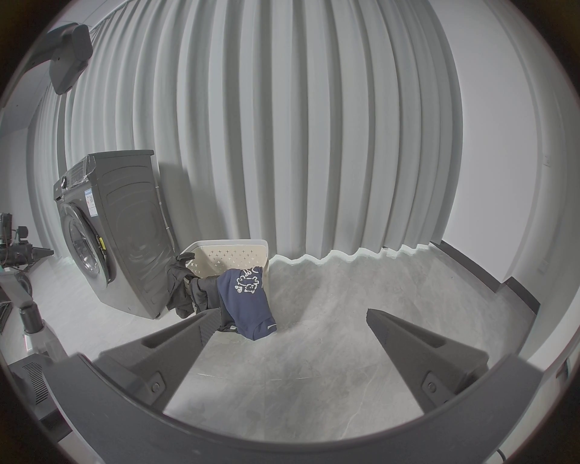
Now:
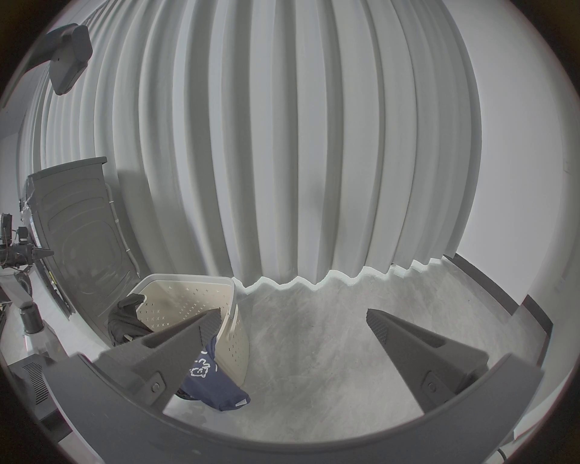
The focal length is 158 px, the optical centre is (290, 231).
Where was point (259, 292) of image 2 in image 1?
[275, 265]
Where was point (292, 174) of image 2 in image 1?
[303, 171]
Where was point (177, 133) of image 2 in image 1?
[215, 136]
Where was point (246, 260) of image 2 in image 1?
[266, 237]
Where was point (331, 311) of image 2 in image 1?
[333, 278]
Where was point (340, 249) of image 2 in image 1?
[340, 230]
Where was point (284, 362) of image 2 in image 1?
[298, 311]
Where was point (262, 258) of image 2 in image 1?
[277, 237]
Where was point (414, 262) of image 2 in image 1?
[403, 246]
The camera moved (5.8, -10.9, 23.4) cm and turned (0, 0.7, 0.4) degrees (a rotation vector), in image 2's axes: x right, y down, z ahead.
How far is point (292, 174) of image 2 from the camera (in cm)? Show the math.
Match in image 1: (303, 171)
Lens distortion: small
Without the rotation = (303, 171) rotated by (0, -0.7, -0.4) degrees = (301, 171)
Parallax in x = 301 - 292 = 9 px, too small to triangulate
Depth by eye ≈ 68.3 cm
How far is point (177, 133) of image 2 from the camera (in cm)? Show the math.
Match in image 1: (215, 136)
Lens distortion: too large to triangulate
Depth by eye ≈ 54.7 cm
